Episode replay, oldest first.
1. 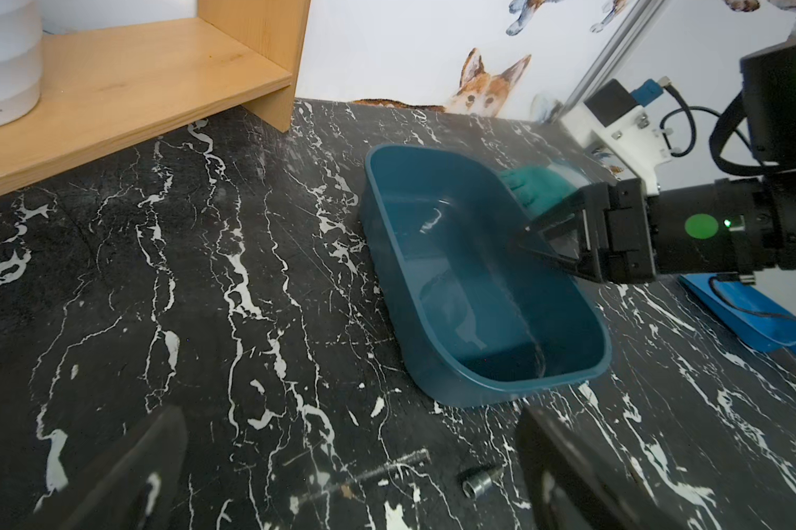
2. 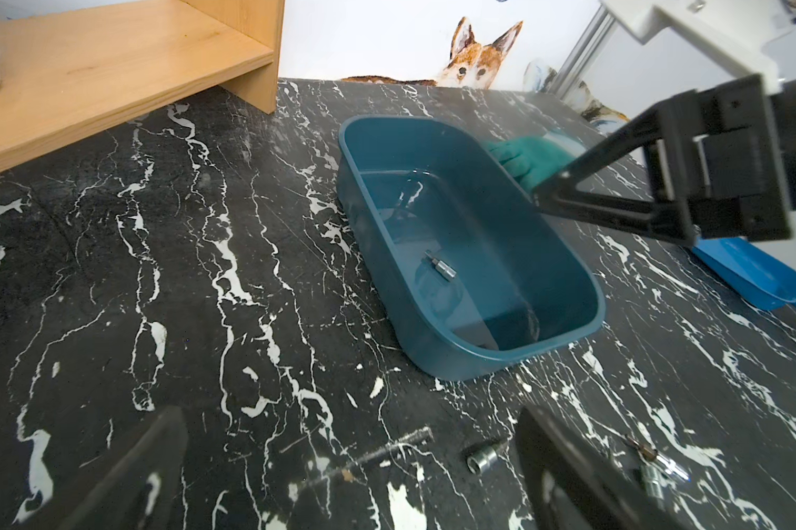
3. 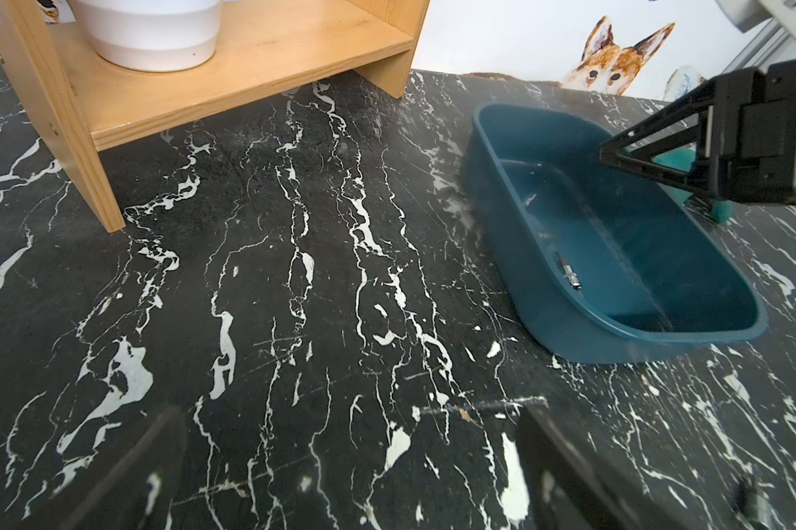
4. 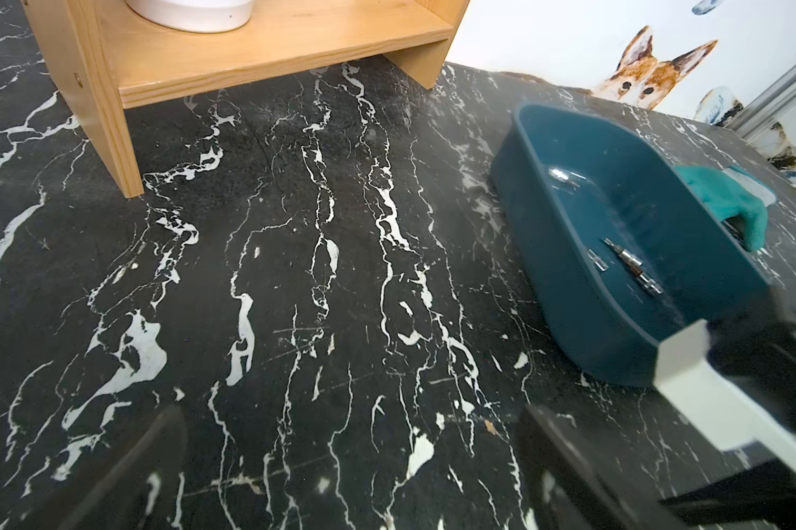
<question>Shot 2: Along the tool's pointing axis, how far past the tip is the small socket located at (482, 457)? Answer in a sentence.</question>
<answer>The fingertips would come level with the small socket located at (482, 457) after a forward move of 7.8 centimeters.</answer>
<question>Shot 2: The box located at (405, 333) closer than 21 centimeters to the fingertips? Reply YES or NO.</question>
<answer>YES</answer>
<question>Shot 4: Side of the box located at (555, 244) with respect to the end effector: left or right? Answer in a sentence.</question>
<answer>To center on the box located at (555, 244), the arm must translate right.</answer>
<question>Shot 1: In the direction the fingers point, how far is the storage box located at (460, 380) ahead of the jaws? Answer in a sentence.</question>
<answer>Along the tool axis, the storage box located at (460, 380) sits beyond the tool tip by 9.7 centimeters.</answer>
